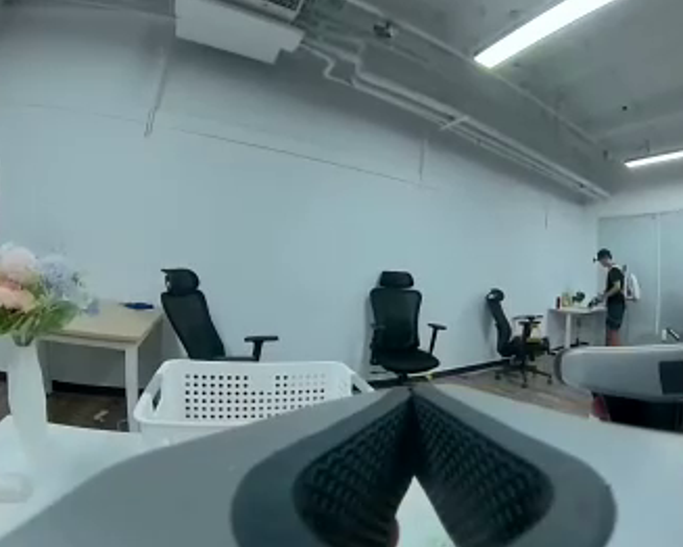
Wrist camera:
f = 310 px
What's the camera's distance to the white perforated basket at column 245, row 389 (m)?

0.65 m

What's the z-distance of pixel column 399, row 103 from the camera (m)?

2.64 m

Which is further into the scene, pixel column 600, row 301 or pixel column 590, row 216?

Pixel column 590, row 216

